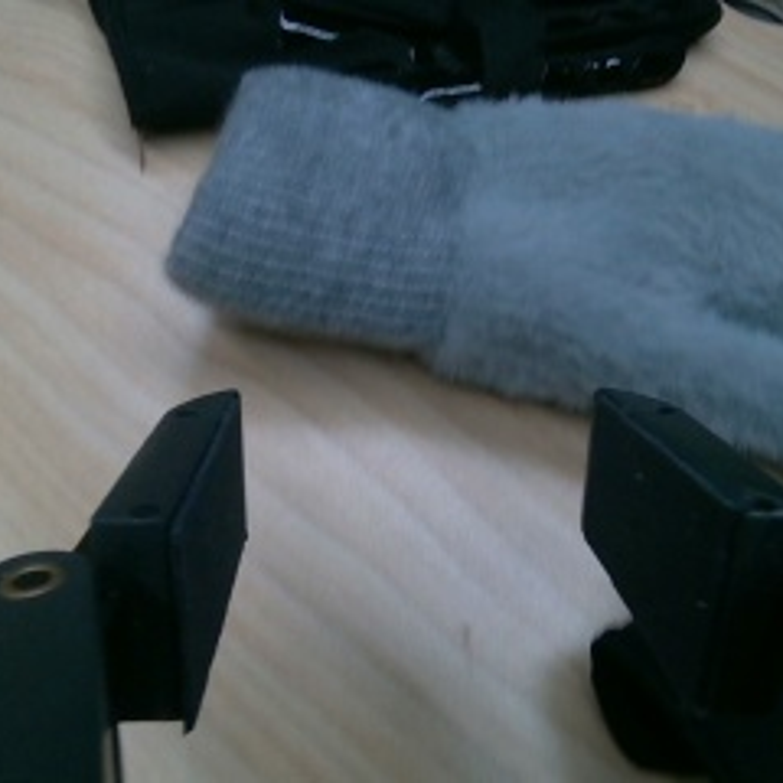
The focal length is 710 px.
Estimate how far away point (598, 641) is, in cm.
13.7
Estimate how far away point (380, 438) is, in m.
0.172
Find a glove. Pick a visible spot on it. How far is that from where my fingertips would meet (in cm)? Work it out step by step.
Where the fingertips would meet: pixel (410, 432), depth ≈ 11.2 cm
Glove: pixel (742, 269), depth ≈ 16.4 cm
Ahead = object depth − fingertip depth = 16.4 − 11.2 = 5.2 cm
Right of the fingertips ≈ 8.1 cm
Down from the fingertips ≈ -3.5 cm
Total distance = √(ahead² + right² + down²) = √(5.2² + 8.1² + (-3.5)²) = 10.2 cm
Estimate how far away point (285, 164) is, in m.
0.157
